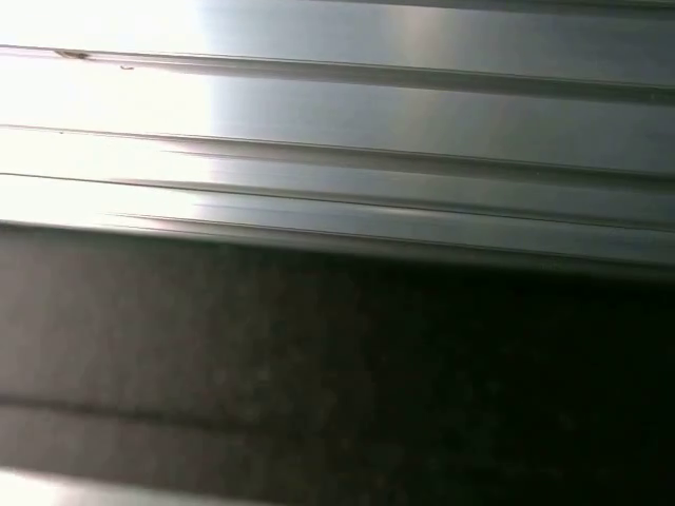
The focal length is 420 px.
<question>From the camera's point of view, is the spot at pixel (313, 59) more than 0.3 metres away?
A) Yes
B) No</question>
<answer>B</answer>
<question>From the camera's point of view, is the spot at pixel (494, 61) more than 0.089 metres away?
A) Yes
B) No</question>
<answer>A</answer>
<question>From the camera's point of view, is the spot at pixel (309, 66) more than 0.4 metres away?
A) Yes
B) No</question>
<answer>B</answer>
<question>From the camera's point of view, is the spot at pixel (277, 61) more than 0.4 metres away?
A) Yes
B) No</question>
<answer>B</answer>
<question>From the camera's point of view, is the spot at pixel (349, 46) more than 0.3 metres away?
A) Yes
B) No</question>
<answer>B</answer>
<question>Taking depth into account, what's the distance between the spot at pixel (494, 61) and the spot at pixel (309, 66)?
A) 0.12 metres
B) 0.08 metres</question>
<answer>B</answer>
<question>I'd like to know the distance between the spot at pixel (277, 61) and the spot at pixel (349, 46).
A) 0.05 metres
B) 0.03 metres
C) 0.07 metres
D) 0.10 metres</question>
<answer>B</answer>
